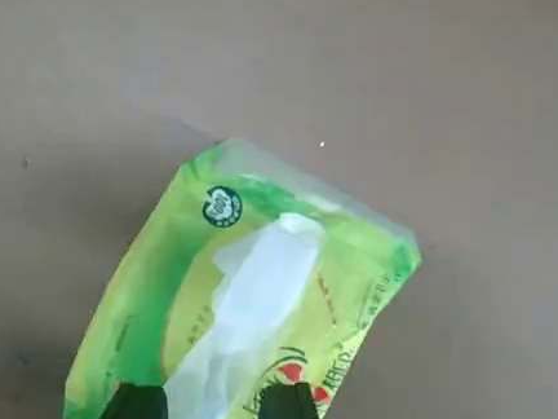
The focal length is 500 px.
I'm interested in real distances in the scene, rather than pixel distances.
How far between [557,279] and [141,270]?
210 mm

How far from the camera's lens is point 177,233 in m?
0.18

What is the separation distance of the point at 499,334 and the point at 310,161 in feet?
0.44

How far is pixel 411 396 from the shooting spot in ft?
0.84

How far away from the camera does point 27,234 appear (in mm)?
225

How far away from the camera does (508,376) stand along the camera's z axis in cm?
26.4

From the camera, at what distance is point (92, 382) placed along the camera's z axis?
18.7cm

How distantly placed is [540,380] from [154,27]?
26.3 cm

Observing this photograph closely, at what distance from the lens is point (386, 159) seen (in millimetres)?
245

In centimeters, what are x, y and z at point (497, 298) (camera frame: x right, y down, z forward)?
(11.1, 4.5, 25.9)

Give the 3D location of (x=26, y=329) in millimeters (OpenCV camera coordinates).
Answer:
(-121, 57, 228)

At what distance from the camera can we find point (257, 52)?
233mm

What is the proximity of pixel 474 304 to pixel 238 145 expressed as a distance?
14.4 centimetres

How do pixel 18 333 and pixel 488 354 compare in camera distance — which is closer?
pixel 18 333

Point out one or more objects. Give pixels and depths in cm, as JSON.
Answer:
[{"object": "lime-green tissue pack", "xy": [151, 309], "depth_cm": 18.4}]

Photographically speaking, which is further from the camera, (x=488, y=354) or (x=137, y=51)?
(x=488, y=354)

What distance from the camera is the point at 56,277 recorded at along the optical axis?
0.749ft
